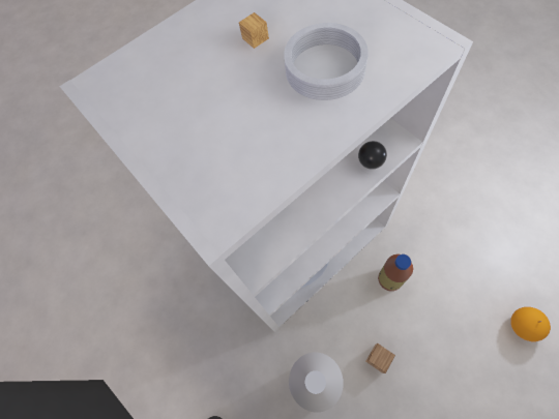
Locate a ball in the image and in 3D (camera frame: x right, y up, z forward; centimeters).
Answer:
(372, 154), at (13.6, 8.0, 54.3)

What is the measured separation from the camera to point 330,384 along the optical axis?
56.7cm

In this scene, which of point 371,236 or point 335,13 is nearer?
point 335,13

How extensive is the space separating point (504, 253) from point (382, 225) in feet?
0.963

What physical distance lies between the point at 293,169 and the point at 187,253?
0.659 meters

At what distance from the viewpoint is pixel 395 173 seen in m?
0.716

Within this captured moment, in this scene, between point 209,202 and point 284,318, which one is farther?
point 284,318

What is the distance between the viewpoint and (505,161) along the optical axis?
38.80 inches

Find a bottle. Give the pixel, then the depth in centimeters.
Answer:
[395,272], 77.2 centimeters

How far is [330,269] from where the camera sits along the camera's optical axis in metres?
0.899

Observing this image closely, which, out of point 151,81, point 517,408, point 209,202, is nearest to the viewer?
point 209,202

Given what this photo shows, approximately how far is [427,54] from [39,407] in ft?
2.200

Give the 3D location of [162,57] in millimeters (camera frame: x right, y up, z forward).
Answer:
(-144, 186, 457)

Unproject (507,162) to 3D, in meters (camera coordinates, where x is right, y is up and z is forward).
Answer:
(0.609, 0.124, 0.984)

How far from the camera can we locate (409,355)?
82.0cm

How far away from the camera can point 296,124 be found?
39.8 centimetres

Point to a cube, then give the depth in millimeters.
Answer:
(254, 30), 428 millimeters

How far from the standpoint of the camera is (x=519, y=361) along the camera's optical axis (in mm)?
794

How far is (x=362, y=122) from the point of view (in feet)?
1.282

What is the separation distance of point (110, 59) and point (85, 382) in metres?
0.547
